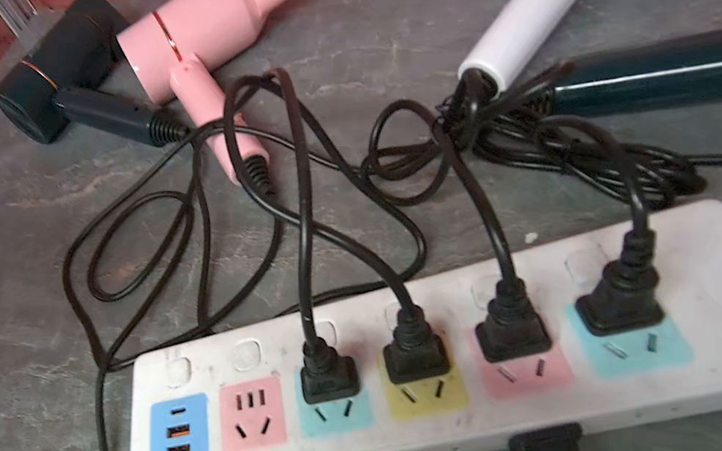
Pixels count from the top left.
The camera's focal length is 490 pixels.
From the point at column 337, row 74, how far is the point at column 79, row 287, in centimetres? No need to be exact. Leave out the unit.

26

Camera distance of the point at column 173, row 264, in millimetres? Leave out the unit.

337

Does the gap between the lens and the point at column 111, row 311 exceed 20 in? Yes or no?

no

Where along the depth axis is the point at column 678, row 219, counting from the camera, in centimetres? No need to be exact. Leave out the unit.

27

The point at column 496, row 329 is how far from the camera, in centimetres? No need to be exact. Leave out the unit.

23

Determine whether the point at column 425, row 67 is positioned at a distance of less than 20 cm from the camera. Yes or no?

no

